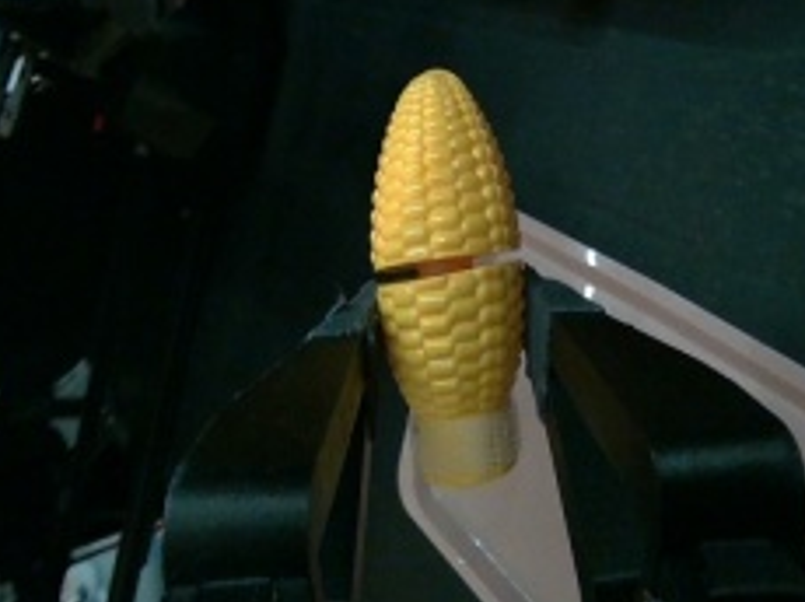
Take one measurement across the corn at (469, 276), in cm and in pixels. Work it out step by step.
Physical span ~ 3.2 cm
Endpoints: (384, 282), (521, 273)
Span in the image = sqrt((521 - 384)**2 + (282 - 273)**2) = 137 px
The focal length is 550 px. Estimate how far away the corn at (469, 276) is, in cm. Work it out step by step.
Depth = focal length * physical span / span in the image = 550 * 3.2 / 137 = 12.8 cm
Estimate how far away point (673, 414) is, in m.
0.08
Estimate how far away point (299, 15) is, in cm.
46.9
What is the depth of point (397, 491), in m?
0.33
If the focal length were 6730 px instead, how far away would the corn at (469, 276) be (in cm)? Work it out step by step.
Depth = focal length * physical span / span in the image = 6730 * 3.2 / 137 = 157.2 cm
